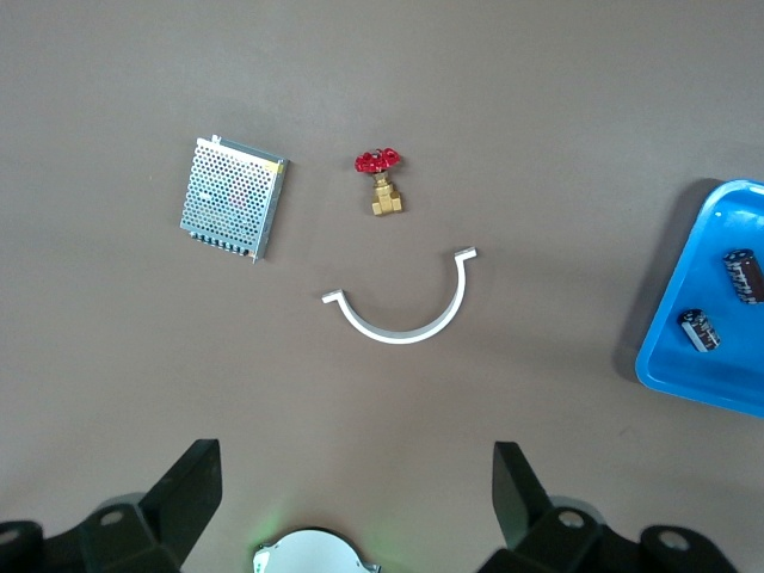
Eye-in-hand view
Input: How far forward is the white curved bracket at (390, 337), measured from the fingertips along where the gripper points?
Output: Close to 430 mm.
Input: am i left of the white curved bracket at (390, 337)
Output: Yes.
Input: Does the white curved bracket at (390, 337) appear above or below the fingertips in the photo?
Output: In the photo, the white curved bracket at (390, 337) is above the fingertips.
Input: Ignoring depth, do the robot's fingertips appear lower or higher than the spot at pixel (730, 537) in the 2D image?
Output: The robot's fingertips are higher in the 2D image.
